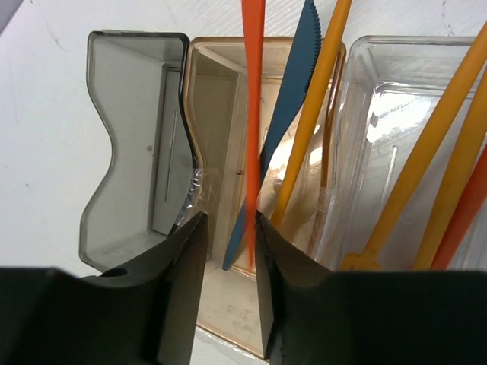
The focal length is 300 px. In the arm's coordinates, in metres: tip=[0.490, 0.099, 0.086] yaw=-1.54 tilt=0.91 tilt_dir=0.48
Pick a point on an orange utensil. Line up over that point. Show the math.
Orange utensil: at (256, 33)
Going straight down, the gripper lands at: (251, 213)
Offset right in the image ~ 0.016 m
Offset up in the image ~ 0.086 m
Image right, in the arm's axes = (cos(yaw), sin(yaw)) = (cos(-1.54), sin(-1.54)) = (0.031, -1.000)
Image up, in the arm's axes = (-sin(yaw), cos(yaw)) = (1.000, 0.031)
Move = offset right * image right + offset up * image up = 0.016 * (0.031, -1.000) + 0.086 * (1.000, 0.031) = (0.086, -0.013) m
Target = tip + move = (0.490, 0.099) + (0.086, -0.013) = (0.576, 0.086) m
Distance to move = sqrt(0.086**2 + (-0.013)**2) = 0.087 m
Already lined up (within 0.02 m)? 0.087 >= 0.02, so no
